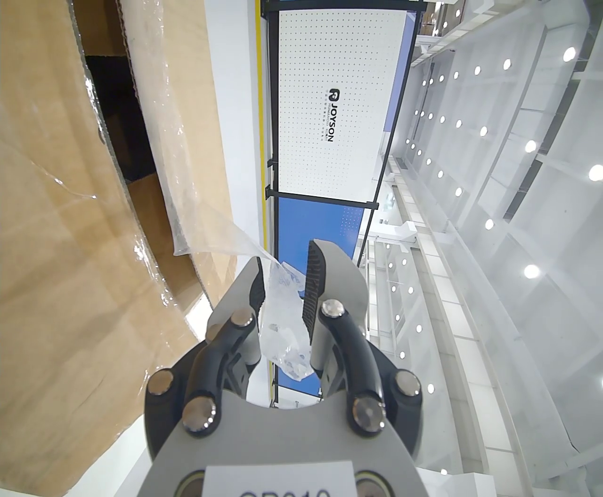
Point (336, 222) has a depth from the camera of 2491 millimeters.
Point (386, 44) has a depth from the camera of 1575 millimeters.
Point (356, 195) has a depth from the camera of 2285 millimeters.
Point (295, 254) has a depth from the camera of 2842 millimeters.
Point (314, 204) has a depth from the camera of 2452 millimeters.
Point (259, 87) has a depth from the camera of 1847 millimeters.
